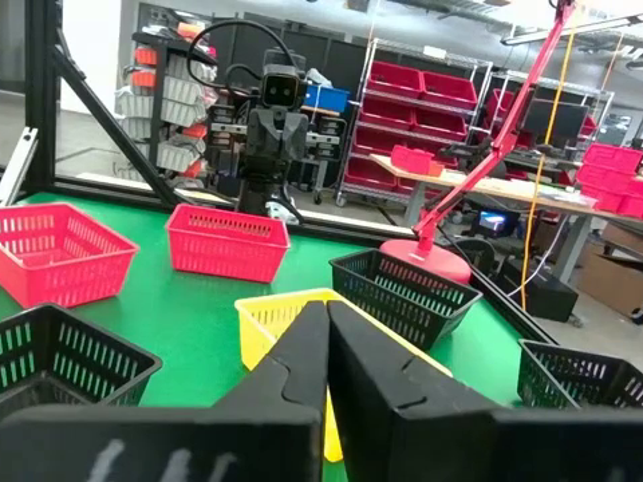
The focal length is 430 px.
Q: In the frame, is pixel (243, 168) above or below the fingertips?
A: Above
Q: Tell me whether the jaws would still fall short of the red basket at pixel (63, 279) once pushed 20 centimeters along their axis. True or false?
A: True
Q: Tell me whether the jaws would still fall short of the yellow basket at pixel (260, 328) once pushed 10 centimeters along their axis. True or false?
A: True
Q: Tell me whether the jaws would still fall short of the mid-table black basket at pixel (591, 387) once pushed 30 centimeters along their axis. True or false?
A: False
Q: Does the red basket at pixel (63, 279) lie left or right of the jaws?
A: Left
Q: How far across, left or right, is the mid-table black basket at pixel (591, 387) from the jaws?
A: Right by 28.4 centimeters
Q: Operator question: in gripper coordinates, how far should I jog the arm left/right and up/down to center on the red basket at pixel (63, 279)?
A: Left by 20.4 centimeters, down by 11.0 centimeters
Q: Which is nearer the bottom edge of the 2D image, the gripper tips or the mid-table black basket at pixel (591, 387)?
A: The mid-table black basket at pixel (591, 387)
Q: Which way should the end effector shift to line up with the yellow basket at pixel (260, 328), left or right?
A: Left
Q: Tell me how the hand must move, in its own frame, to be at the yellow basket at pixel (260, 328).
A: Left by 2.6 centimeters, down by 12.3 centimeters, forward by 19.3 centimeters
